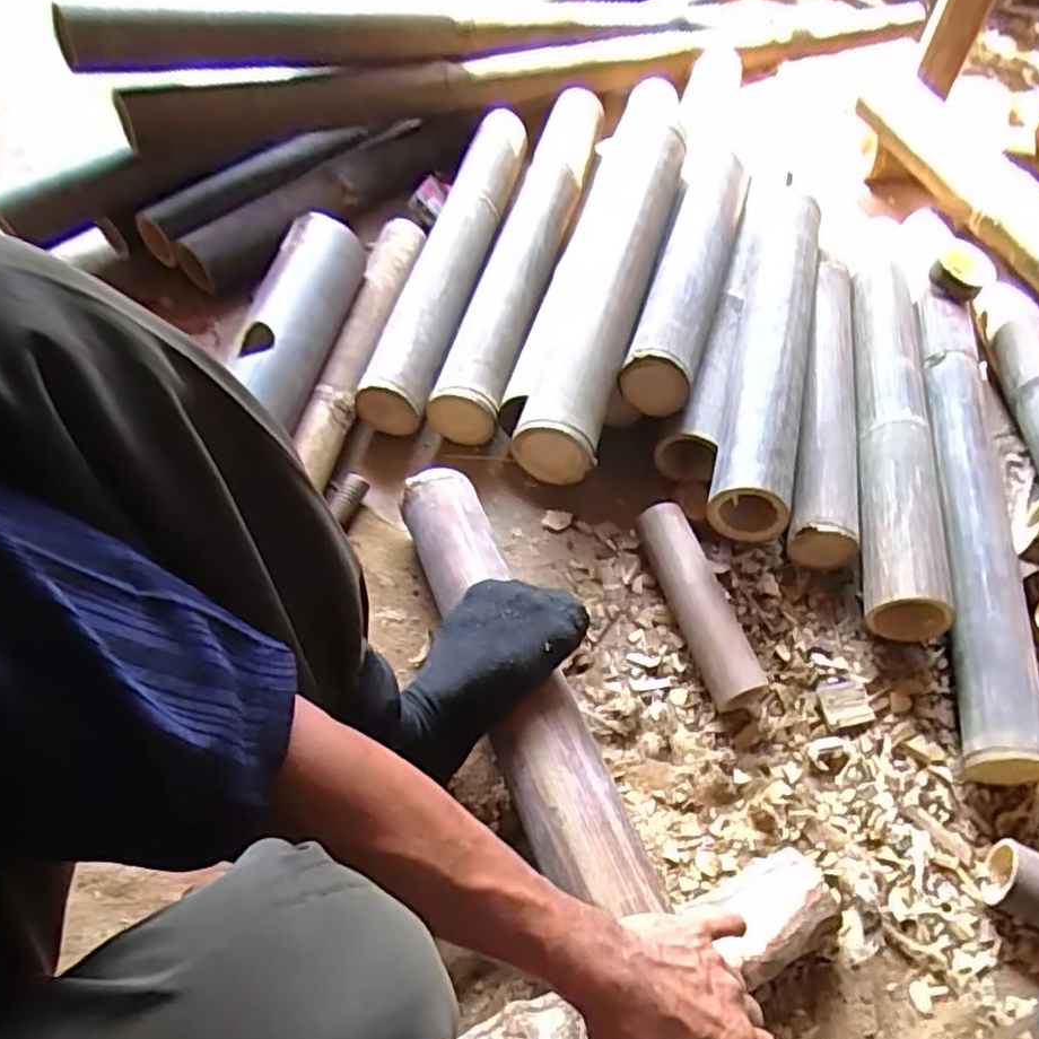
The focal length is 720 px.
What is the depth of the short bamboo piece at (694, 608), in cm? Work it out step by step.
Edges: (650, 506), (748, 709)
Physical size ≈ 22.7 cm
Apparent size = sqrt((748 - 650)^2 + (709 - 506)^2) = 225 px
Distance = focal length * physical size / apparent size = 720 * 22.7 / 225 = 72.6 cm
